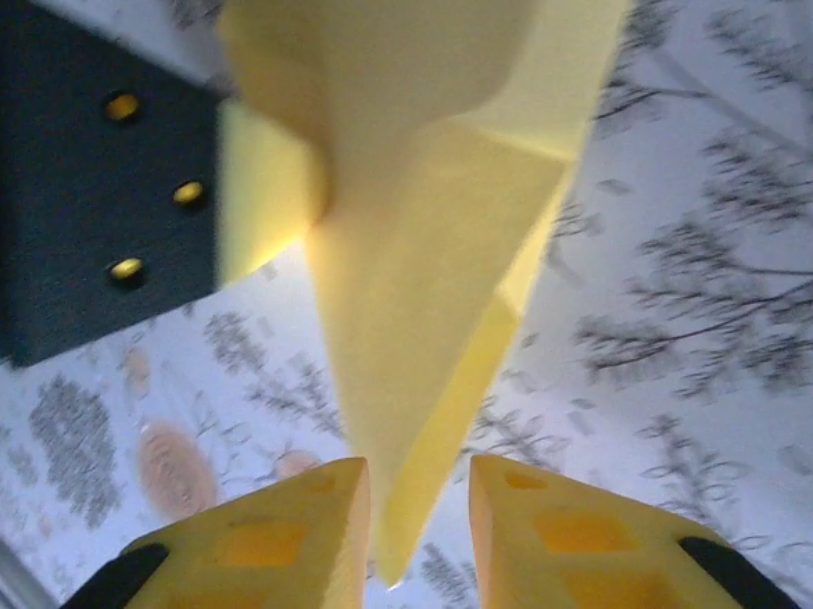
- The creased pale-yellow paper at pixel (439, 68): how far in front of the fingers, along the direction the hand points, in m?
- 0.052 meters more.
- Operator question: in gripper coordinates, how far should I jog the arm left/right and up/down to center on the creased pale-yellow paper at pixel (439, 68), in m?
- It's 0.005 meters to the right and 0.063 meters up in the gripper's frame.
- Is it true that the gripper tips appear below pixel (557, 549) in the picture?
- No.
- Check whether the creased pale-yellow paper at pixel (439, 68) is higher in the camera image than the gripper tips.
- Yes.
